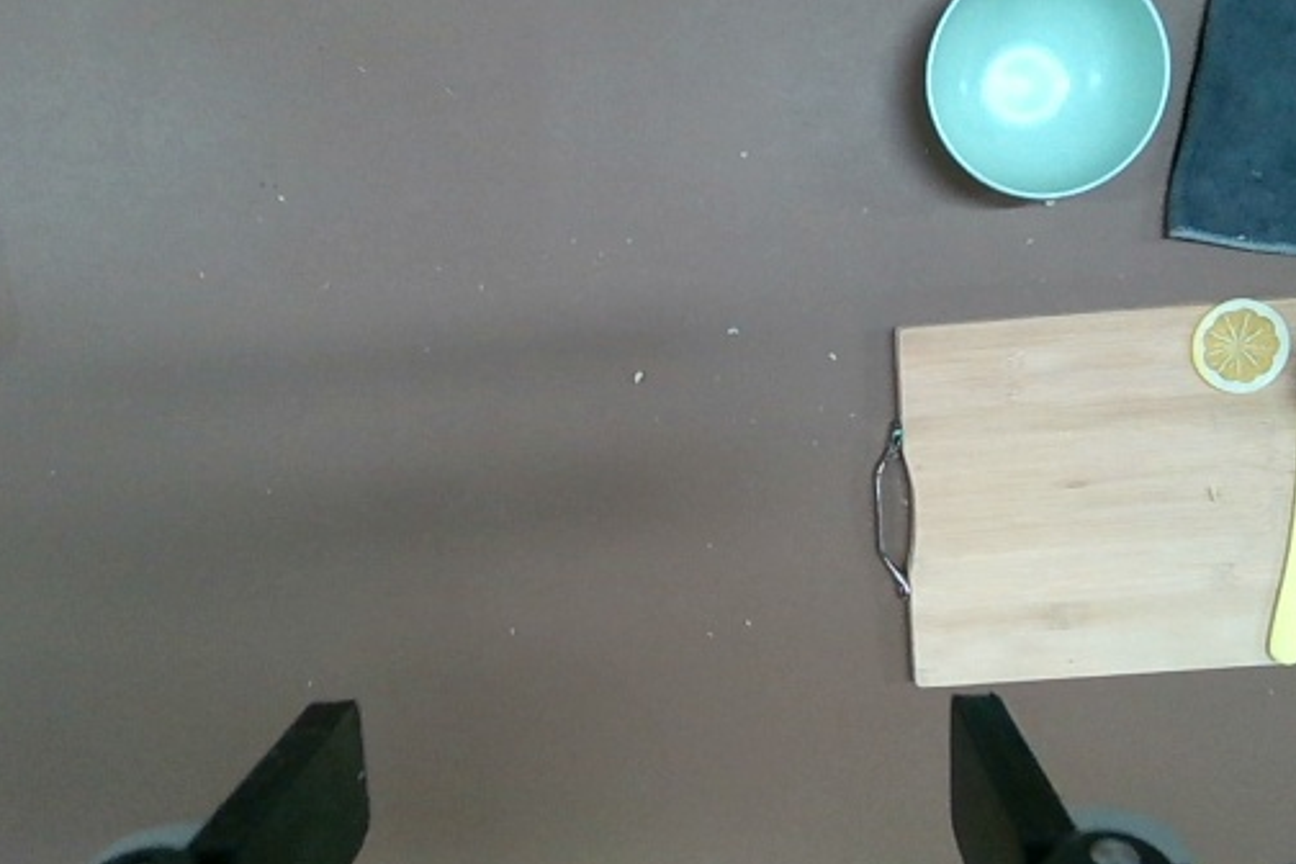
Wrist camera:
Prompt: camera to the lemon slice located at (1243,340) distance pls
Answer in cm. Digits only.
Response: 60.0

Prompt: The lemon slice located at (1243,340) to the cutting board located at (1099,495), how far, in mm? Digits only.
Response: 127

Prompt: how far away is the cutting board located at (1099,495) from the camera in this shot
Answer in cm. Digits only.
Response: 61.9

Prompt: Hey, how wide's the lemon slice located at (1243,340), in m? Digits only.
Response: 0.060

